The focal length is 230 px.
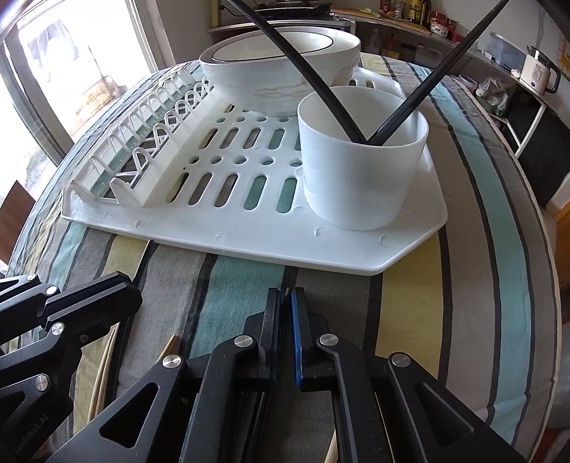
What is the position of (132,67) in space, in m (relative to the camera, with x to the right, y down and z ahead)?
(-1.721, -1.874, 1.676)

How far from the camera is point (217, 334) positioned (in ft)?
0.387

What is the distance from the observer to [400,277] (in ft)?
0.414

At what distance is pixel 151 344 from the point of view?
115mm

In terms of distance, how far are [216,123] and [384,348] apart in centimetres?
24.2

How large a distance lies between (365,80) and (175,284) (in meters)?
0.304

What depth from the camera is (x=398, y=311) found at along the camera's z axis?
116 mm

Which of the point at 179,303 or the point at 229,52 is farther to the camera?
the point at 229,52

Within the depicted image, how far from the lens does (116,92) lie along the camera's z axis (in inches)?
90.14

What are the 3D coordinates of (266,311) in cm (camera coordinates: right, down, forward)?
(-0.8, 3.5, 9.7)

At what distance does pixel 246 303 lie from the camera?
12.6cm

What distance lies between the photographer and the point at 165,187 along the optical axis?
0.172 metres

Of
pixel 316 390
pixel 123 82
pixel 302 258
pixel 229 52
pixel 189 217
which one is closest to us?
pixel 316 390

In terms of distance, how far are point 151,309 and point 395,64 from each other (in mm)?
486

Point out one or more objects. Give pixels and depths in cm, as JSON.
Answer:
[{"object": "white cup", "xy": [361, 166], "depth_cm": 9.1}, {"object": "striped tabletop", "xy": [473, 286], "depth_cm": 11.6}]

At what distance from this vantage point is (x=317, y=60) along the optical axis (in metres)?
0.131

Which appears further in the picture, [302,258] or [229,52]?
[229,52]

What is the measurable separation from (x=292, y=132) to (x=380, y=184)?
0.400 feet
